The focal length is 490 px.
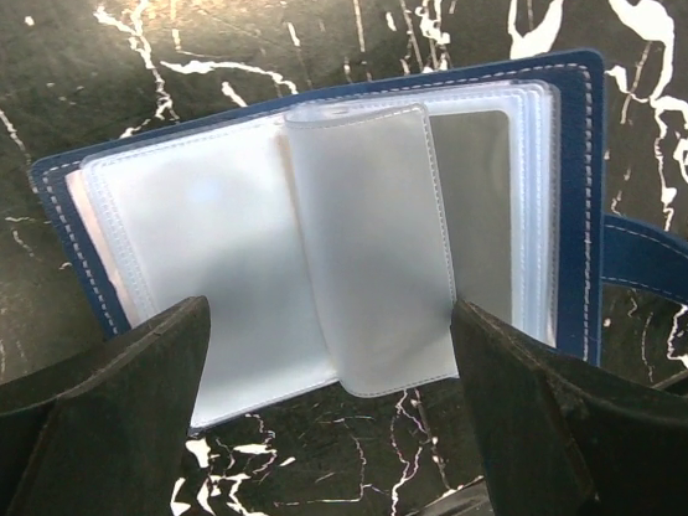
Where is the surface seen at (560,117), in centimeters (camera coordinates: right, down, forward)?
(5.2, -3.4, 11.7)

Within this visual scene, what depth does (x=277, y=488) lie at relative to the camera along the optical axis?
7.89 inches

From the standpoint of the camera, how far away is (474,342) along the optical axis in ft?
0.415

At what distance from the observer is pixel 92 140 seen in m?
0.135

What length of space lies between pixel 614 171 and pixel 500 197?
0.296ft

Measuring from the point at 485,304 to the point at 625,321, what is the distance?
0.118 metres

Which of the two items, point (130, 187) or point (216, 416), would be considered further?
point (216, 416)

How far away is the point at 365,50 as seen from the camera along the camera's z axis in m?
0.147

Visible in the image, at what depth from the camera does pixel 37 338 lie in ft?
0.495

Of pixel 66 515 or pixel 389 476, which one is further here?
pixel 389 476

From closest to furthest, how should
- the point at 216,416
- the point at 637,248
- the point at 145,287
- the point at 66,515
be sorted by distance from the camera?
1. the point at 66,515
2. the point at 637,248
3. the point at 145,287
4. the point at 216,416

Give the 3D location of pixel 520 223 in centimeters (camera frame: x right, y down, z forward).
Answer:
(4.7, -0.9, 13.0)

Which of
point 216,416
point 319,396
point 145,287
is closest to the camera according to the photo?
point 145,287

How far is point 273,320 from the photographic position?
6.23 inches

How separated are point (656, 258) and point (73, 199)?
0.493ft

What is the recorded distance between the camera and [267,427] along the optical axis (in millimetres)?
188

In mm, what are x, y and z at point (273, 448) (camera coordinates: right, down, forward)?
(-28, 76, 193)

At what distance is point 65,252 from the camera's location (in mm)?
137

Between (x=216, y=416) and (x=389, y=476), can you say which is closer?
(x=216, y=416)

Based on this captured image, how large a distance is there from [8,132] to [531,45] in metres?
0.161

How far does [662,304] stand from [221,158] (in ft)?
0.683

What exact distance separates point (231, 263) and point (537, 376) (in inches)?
3.66

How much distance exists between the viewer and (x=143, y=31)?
0.129 metres
